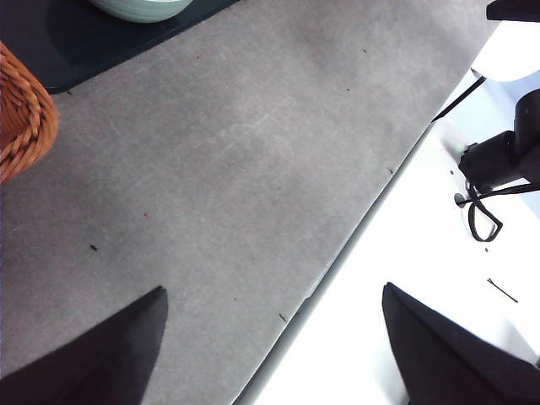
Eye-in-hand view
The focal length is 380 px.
Say whether the arm needs to shift left or right to align with the basket seen at [29, 116].
=> Confirmed: left.
Along the approach axis only, how far from the fingertips to the basket seen at [29, 116]?
=> Roughly 12 cm ahead of the tips.
